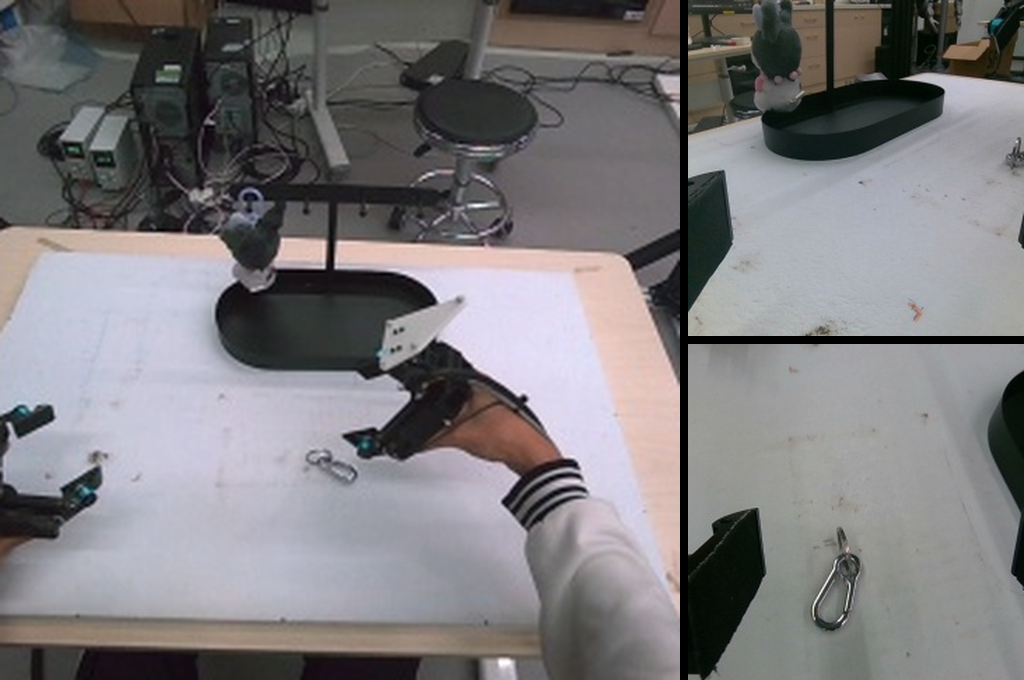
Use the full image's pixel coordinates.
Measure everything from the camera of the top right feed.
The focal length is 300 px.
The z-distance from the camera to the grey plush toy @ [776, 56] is 33.6 centimeters.
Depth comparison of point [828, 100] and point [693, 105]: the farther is point [693, 105].
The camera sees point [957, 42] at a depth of 356.4 centimeters.
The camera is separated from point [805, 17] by 267.7 centimeters.
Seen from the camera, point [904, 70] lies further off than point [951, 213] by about 195.0 centimeters.
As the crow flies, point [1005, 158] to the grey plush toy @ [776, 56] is 27.0 centimeters.
